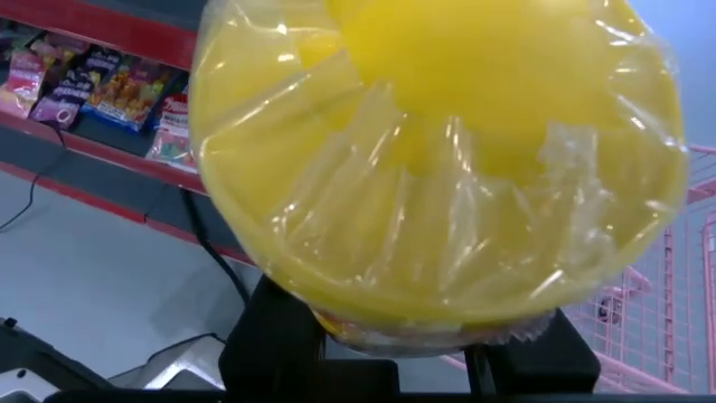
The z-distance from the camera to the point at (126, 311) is 46 inches.
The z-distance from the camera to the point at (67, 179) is 49 inches.
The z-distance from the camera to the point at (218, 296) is 46 inches.
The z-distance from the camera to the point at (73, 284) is 47 inches.
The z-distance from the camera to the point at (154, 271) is 47 inches.
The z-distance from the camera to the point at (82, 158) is 50 inches.
